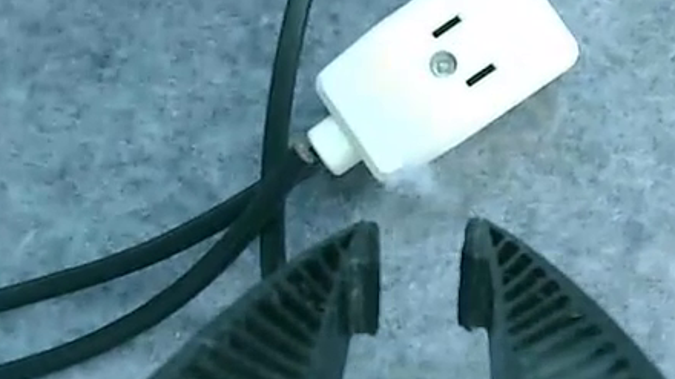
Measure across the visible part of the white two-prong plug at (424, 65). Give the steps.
Physical span ≈ 2.9 cm
Endpoints: (389, 15), (473, 134)
Span in the image = sqrt((473 - 389)^2 + (134 - 15)^2) = 146 px
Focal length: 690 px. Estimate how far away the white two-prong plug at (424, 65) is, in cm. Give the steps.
Distance = focal length * physical span / span in the image = 690 * 2.9 / 146 = 13.7 cm
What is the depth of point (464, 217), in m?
0.15
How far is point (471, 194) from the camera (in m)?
0.15
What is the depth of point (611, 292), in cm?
15.4
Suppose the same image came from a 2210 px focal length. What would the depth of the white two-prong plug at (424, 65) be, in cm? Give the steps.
Distance = focal length * physical span / span in the image = 2210 * 2.9 / 146 = 43.9 cm
